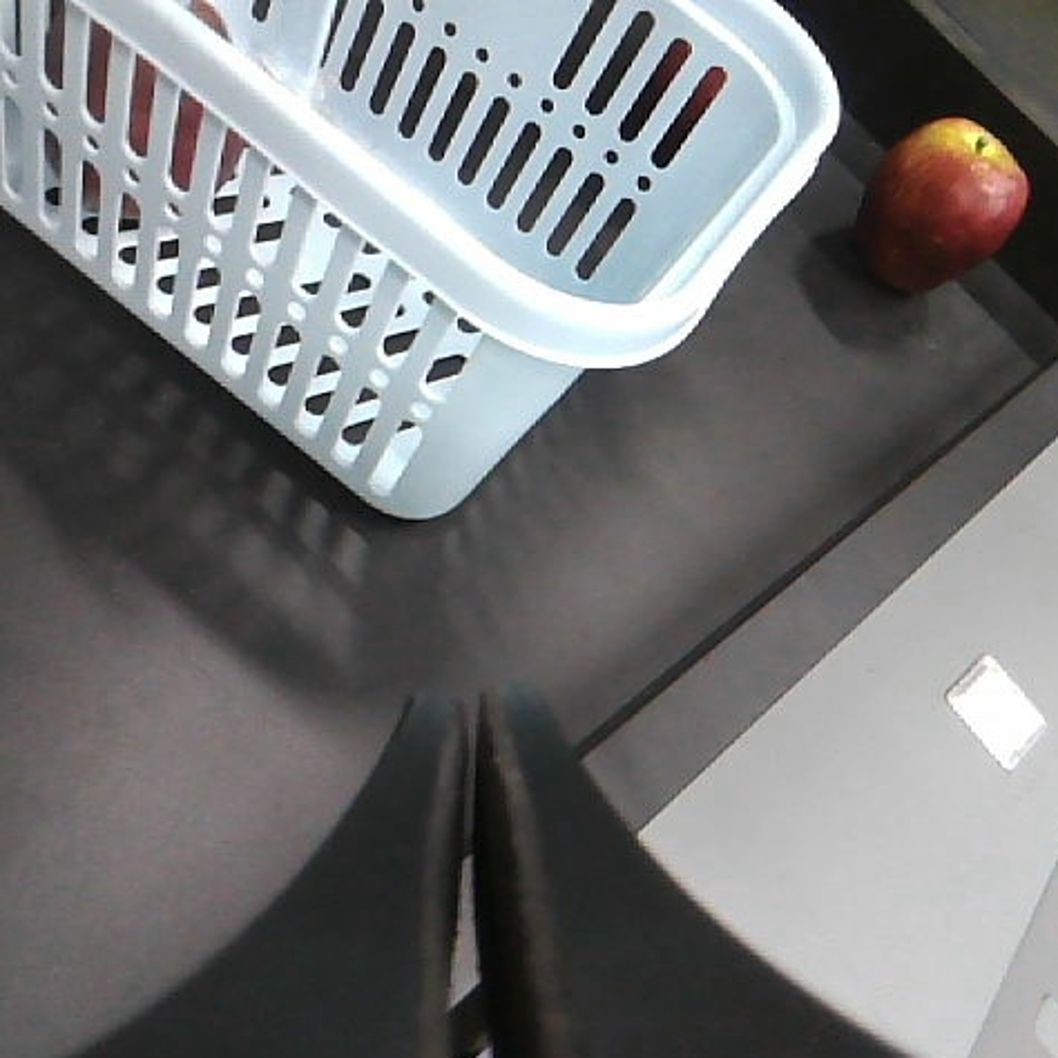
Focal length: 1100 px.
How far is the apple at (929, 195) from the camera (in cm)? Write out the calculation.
Actual span ≈ 6.8 cm
Edge pixels: (897, 146), (974, 261)
Span in the image = √((974 − 897)² + (261 − 146)²) = 138 px
Depth = focal length × actual span ÷ span in the image = 1100 × 6.8 ÷ 138 = 54.2 cm
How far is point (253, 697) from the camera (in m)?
0.34
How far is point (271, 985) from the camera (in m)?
0.07
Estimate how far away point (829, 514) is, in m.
0.48
